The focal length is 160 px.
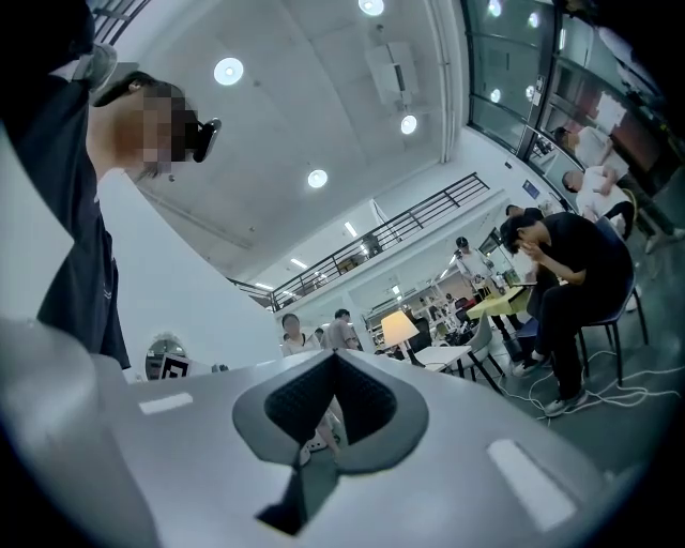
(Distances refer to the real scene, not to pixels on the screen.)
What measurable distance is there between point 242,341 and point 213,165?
180.70 inches

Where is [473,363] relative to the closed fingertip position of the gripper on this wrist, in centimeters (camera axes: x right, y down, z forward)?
(113.6, 72.4, 92.0)

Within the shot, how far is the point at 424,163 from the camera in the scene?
14.513 feet

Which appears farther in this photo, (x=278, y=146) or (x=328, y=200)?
(x=328, y=200)

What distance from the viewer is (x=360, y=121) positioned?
347.3cm

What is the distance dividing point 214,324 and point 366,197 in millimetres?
5213

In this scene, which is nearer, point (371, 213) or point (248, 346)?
point (248, 346)

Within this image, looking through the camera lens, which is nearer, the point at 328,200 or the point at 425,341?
the point at 425,341

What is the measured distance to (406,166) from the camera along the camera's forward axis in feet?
15.146

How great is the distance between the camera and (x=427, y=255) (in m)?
4.156

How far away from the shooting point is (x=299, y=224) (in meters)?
5.638

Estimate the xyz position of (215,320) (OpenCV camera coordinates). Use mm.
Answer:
(-1546, 618, 1699)

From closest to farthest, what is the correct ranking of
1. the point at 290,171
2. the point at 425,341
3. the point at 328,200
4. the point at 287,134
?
the point at 425,341
the point at 287,134
the point at 290,171
the point at 328,200

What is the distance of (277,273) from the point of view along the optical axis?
6.808 m

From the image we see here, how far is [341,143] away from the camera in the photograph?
13.224ft

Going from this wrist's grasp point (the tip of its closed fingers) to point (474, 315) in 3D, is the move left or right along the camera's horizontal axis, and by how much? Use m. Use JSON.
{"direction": "right", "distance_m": 1.821}

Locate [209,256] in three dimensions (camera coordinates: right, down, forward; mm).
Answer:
(-5067, -579, 5331)

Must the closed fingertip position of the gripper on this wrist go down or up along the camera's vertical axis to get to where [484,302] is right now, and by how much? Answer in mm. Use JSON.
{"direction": "down", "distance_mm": 369}

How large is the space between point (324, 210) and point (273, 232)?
81.06 inches

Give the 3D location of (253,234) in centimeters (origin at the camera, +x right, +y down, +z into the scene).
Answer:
(-313.0, -131.7, 542.8)

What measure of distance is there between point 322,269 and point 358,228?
8.667 feet

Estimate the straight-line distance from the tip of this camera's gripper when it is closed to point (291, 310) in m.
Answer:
4.776

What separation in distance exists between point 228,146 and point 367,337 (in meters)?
5.953

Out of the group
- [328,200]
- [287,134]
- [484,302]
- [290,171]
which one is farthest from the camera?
[328,200]

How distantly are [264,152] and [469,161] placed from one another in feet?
19.323

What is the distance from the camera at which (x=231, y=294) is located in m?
2.141

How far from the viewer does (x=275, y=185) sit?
4.414 m
